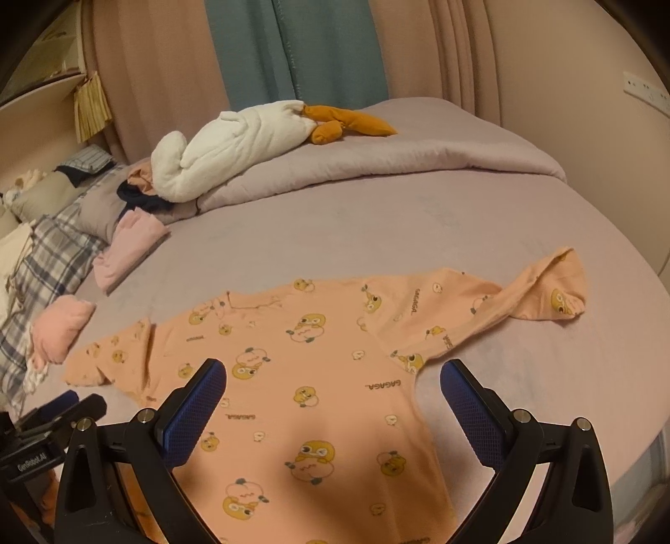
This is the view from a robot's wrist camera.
<question>From the camera's point of view, which is nearer: the spot at (503, 219) or the spot at (242, 353)?
1) the spot at (503, 219)
2) the spot at (242, 353)</question>
<answer>2) the spot at (242, 353)</answer>
<question>Along the camera's viewing axis, how much farther is the spot at (184, 258) than the spot at (500, 381)?
1) 28.9 centimetres
2) 53.3 centimetres</question>
<answer>1) 28.9 centimetres</answer>
<question>Depth estimate for the garment at (301, 377), please.
1) 91.6 centimetres
2) 49.2 centimetres
3) 26.4 centimetres</question>
<answer>3) 26.4 centimetres</answer>
<question>Camera distance of the spot at (498, 316)?
1) 21.9 centimetres
2) 46.3 centimetres</question>
<answer>1) 21.9 centimetres</answer>
<question>The spot at (475, 262) and the spot at (338, 78): which one is nearer to the camera?
1) the spot at (475, 262)
2) the spot at (338, 78)</question>
<answer>1) the spot at (475, 262)</answer>
